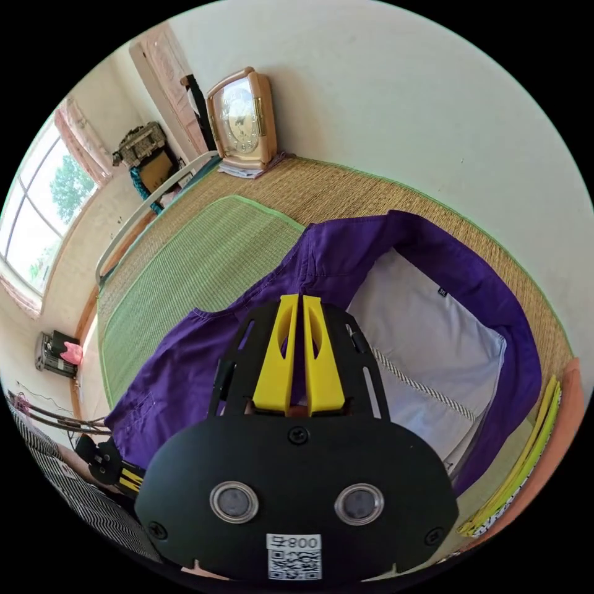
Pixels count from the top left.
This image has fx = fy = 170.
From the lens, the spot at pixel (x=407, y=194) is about 30.6 cm away.
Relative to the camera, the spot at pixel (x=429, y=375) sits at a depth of 17.7 cm.
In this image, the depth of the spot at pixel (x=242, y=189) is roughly 46.1 cm.
